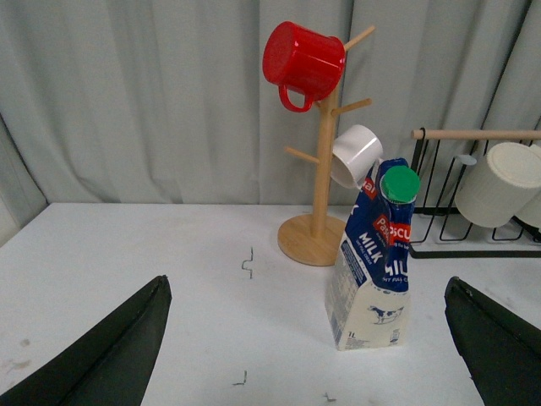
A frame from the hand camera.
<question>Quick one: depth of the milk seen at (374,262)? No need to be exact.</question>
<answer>Approx. 32 cm.</answer>
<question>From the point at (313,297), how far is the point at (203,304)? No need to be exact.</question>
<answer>Approx. 14 cm.</answer>
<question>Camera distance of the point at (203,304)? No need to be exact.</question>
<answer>Approx. 43 cm.</answer>
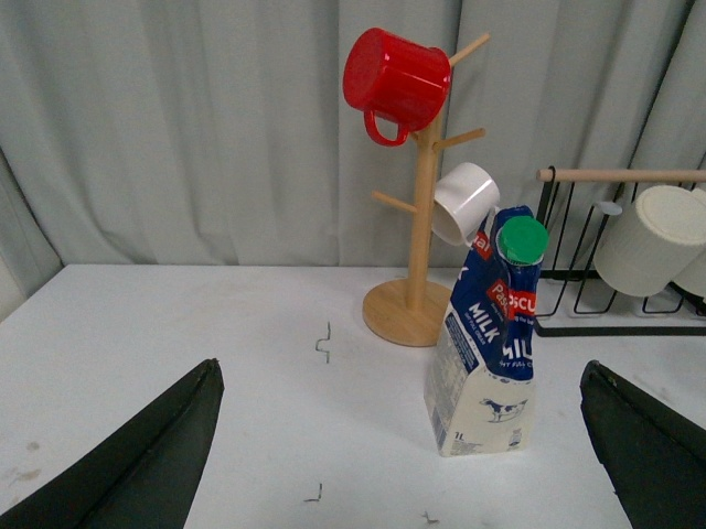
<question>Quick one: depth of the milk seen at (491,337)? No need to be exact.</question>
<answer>Approx. 32 cm.</answer>
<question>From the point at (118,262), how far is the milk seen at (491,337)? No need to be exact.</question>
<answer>Approx. 56 cm.</answer>
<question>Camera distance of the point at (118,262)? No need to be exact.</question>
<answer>Approx. 65 cm.</answer>
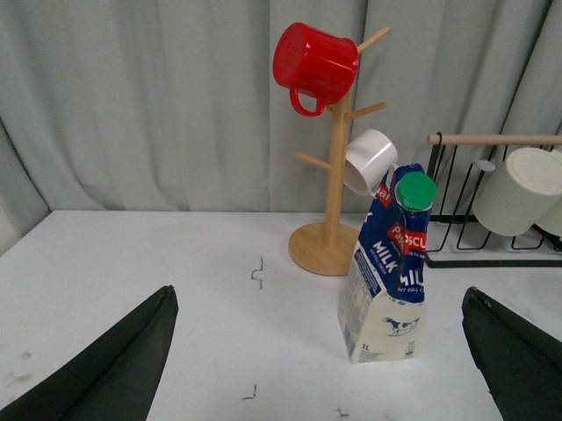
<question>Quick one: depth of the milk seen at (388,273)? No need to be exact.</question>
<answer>Approx. 32 cm.</answer>
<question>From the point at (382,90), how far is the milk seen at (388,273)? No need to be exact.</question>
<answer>Approx. 29 cm.</answer>
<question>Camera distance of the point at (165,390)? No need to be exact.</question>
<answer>Approx. 35 cm.</answer>
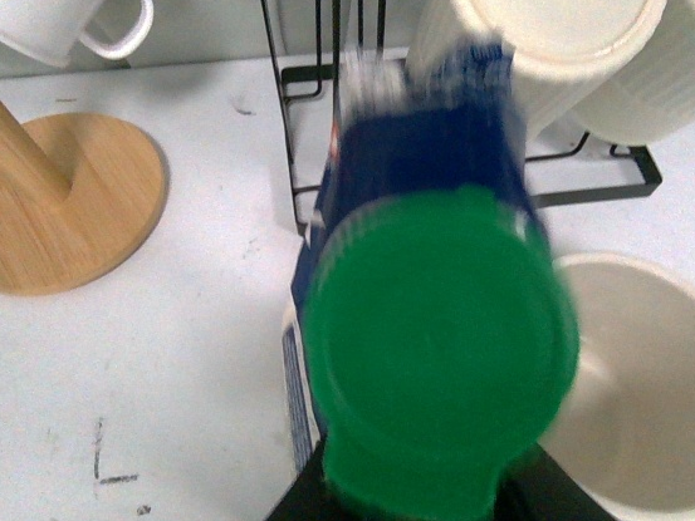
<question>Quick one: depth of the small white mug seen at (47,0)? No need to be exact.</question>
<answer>Approx. 20 cm.</answer>
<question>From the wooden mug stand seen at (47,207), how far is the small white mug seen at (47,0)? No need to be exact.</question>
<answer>Approx. 13 cm.</answer>
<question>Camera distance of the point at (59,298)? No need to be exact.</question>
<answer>Approx. 28 cm.</answer>
